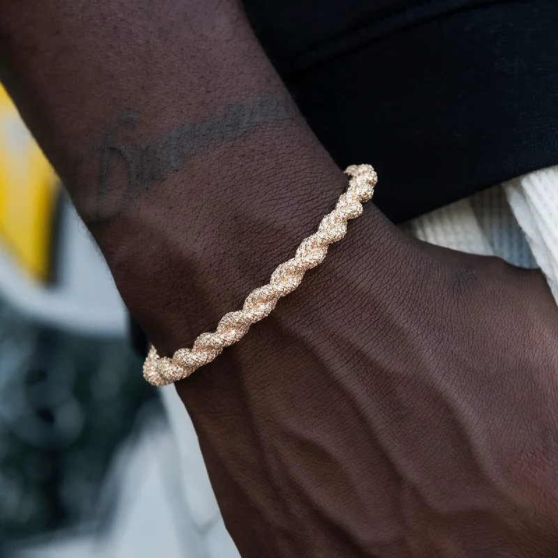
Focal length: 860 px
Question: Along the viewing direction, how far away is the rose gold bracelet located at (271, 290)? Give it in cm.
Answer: about 19.6cm

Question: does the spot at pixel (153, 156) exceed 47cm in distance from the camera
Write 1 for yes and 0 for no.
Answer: 0

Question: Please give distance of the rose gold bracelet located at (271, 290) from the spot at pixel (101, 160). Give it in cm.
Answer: about 5.3cm

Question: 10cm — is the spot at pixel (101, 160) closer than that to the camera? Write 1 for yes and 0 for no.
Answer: 0

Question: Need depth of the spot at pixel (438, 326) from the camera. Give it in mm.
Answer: about 201mm

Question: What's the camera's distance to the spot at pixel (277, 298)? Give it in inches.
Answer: about 7.8in

